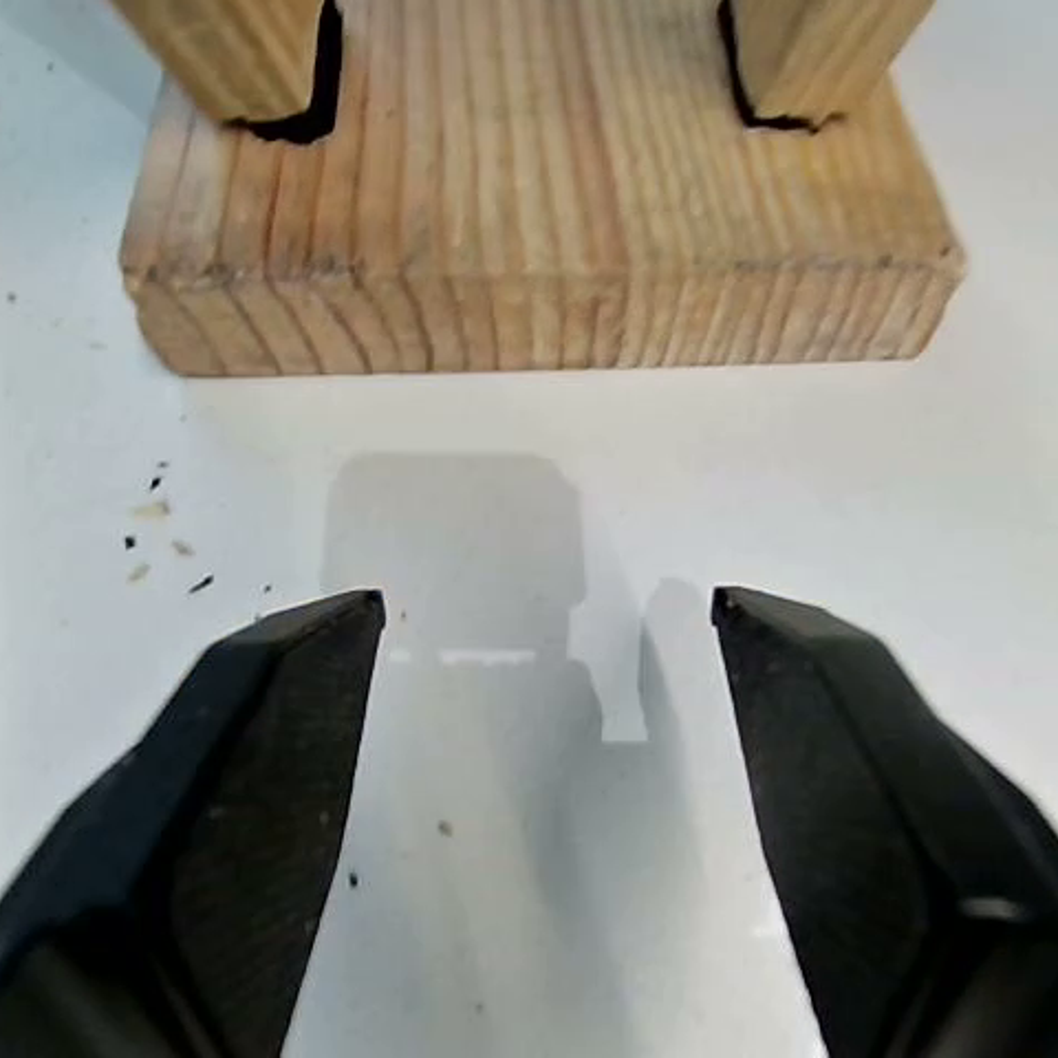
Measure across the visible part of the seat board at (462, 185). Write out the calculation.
Real span ≈ 15.9 cm
Edge pixels: (136, 192), (931, 176)
Apparent span = √((931 - 136)² + (192 - 176)²) = 795 px
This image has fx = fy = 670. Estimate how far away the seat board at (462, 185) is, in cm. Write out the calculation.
Depth = focal length · real span / apparent span = 670 · 15.9 / 795 = 13.4 cm
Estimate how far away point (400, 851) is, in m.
0.112
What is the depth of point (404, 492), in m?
0.134
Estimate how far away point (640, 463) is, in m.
0.139
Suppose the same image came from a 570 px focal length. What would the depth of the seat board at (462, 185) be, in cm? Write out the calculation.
Depth = focal length · real span / apparent span = 570 · 15.9 / 795 = 11.4 cm
